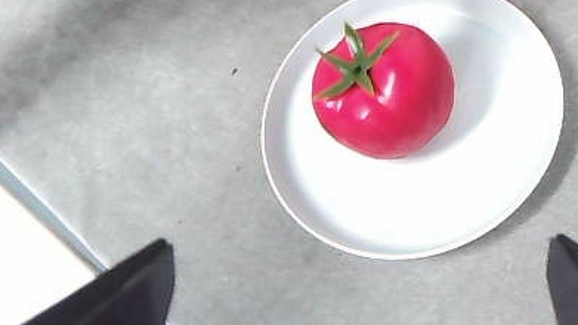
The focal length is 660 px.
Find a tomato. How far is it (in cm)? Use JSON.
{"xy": [383, 84], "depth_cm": 35.1}
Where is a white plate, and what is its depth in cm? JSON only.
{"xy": [419, 204], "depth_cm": 38.2}
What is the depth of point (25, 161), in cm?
49.2
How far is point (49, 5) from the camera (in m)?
0.566
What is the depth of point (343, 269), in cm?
38.1
